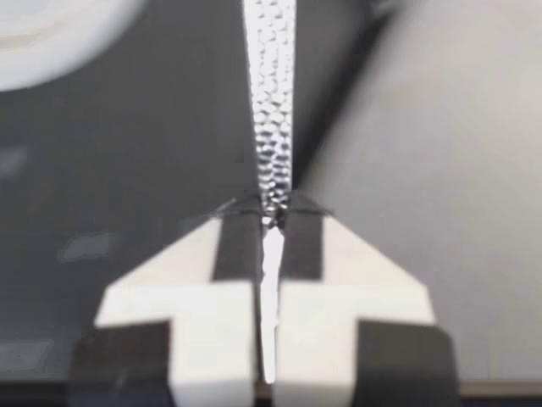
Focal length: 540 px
the spot at pixel (125, 88) camera depth = 36 centimeters
3D distance between the spot at pixel (21, 143) and the spot at pixel (539, 191) = 36 centimeters
3D dist the spot at pixel (132, 53) to the spot at pixel (44, 170) = 10 centimeters
further back: the spot at pixel (539, 191) or the spot at pixel (21, 143) = The spot at pixel (539, 191)
the spot at pixel (132, 53) z distance from camera = 37 centimeters
